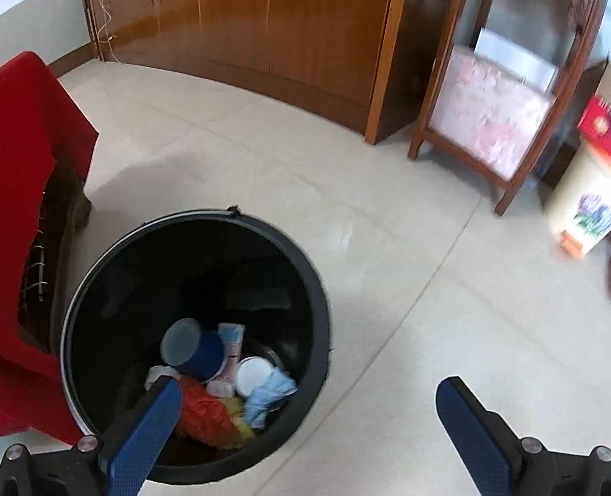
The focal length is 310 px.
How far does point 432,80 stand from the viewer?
0.596 metres

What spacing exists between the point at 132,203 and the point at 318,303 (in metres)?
0.609

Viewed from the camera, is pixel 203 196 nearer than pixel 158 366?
No

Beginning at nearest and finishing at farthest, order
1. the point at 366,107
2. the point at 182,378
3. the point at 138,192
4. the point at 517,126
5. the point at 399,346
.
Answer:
the point at 182,378 → the point at 399,346 → the point at 517,126 → the point at 138,192 → the point at 366,107

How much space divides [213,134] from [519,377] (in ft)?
3.164

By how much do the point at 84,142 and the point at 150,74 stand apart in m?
1.026

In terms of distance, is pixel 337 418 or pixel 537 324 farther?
pixel 537 324

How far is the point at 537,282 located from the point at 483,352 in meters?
0.272

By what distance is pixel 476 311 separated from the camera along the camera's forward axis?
1.672 ft

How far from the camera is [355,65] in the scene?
68.4cm

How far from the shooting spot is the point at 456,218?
0.658 m

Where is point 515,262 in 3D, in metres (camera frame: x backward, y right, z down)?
(-0.592, 0.491, 0.016)

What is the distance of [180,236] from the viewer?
29.7 centimetres

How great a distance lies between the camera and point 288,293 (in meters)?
0.307

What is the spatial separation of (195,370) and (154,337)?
6.9 centimetres

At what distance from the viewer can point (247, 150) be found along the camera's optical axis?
76.8 cm

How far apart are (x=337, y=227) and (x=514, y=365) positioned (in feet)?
1.466

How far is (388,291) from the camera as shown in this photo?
52.8 cm

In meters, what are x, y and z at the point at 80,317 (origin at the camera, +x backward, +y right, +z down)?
(-0.222, -0.211, 0.056)

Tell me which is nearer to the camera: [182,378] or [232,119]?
[182,378]

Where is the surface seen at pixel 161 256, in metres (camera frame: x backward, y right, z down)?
(-0.304, -0.155, 0.006)

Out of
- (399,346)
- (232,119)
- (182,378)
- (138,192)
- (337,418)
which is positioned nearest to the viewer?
(182,378)

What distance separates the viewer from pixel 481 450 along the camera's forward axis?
0.207 feet
